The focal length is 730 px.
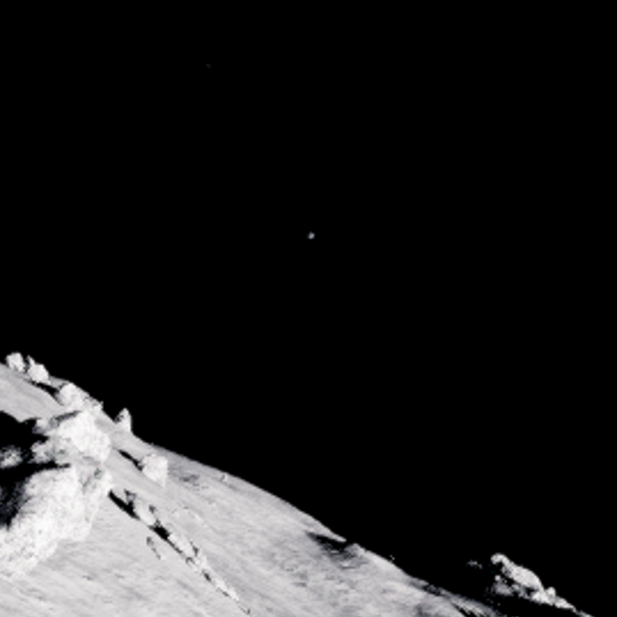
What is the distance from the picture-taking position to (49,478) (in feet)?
46.7

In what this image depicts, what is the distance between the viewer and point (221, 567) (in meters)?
42.9

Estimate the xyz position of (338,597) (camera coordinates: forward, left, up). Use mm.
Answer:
(68779, -2586, -28218)

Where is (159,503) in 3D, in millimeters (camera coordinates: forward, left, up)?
(50719, 10905, -14362)

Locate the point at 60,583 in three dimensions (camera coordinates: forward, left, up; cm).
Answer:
(1527, 557, -623)

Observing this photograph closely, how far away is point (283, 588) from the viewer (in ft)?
185

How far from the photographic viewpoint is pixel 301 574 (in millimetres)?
69346

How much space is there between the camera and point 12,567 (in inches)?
528

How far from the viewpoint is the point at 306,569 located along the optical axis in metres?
73.1

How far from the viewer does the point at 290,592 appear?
2225 inches

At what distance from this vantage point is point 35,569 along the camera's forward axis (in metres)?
14.9

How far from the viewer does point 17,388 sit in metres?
60.7
